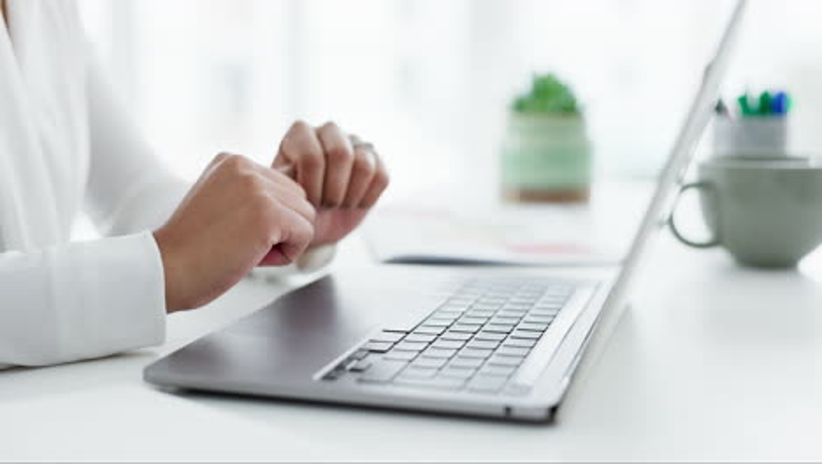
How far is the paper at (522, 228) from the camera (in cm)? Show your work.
Edge pixels: (359, 234), (646, 211)
Actual size parallel to the image plane ≈ 32.1 cm
Apparent size = √((646 − 359)² + (234 − 211)²) = 288 px
Focal length ≈ 990 px
Depth = focal length × actual size ÷ apparent size = 990 × 32.1 ÷ 288 = 110.3 cm
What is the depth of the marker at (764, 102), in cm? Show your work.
Edge pixels: (765, 90), (764, 115)
Actual size parallel to the image plane ≈ 2.9 cm
Apparent size = √((765 − 764)² + (115 − 90)²) = 25 px
Depth = focal length × actual size ÷ apparent size = 990 × 2.9 ÷ 25 = 114.8 cm
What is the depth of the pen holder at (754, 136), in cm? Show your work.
Edge pixels: (712, 136), (787, 136)
Actual size parallel to the image plane ≈ 8.6 cm
Apparent size = 787 − 712 = 75 px
Depth = focal length × actual size ÷ apparent size = 990 × 8.6 ÷ 75 = 113.5 cm
